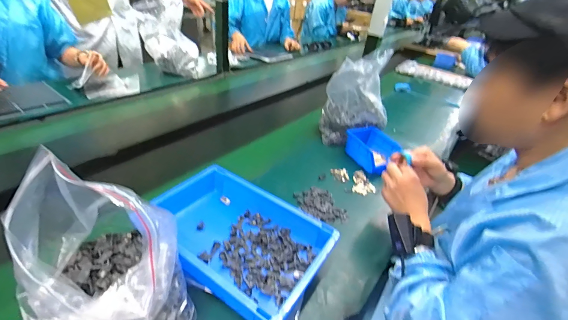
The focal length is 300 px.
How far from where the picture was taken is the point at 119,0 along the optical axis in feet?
5.271

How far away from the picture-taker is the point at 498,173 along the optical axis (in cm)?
53.0

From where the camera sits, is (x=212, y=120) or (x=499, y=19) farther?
(x=212, y=120)

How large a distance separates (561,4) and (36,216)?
0.657 metres

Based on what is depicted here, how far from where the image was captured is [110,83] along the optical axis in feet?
3.805

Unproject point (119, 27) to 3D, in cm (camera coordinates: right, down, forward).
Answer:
(-91.1, -73.4, 165.1)

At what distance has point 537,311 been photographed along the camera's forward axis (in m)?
0.340

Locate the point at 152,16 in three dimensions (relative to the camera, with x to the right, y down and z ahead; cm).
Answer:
(-61.2, -66.4, 138.4)

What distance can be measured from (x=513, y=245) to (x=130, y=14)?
1972mm

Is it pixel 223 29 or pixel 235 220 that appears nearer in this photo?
pixel 235 220

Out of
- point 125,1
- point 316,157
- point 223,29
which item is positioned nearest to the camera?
point 316,157

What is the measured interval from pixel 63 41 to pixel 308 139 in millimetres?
1113

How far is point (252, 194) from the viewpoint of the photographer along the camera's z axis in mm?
636

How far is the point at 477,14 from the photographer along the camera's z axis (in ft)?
1.394

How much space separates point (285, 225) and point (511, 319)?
368mm

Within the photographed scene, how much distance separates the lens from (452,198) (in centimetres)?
65.6

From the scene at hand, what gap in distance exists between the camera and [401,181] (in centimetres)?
55.9

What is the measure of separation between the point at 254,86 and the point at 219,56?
0.723ft

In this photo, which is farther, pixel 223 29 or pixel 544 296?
pixel 223 29

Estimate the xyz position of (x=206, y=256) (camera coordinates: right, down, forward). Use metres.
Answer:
(-0.135, 0.169, 0.521)

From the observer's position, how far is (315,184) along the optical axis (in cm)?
76.3

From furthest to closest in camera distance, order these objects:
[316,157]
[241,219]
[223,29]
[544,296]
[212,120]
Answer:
[223,29] → [212,120] → [316,157] → [241,219] → [544,296]

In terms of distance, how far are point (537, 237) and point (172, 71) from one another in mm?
1367
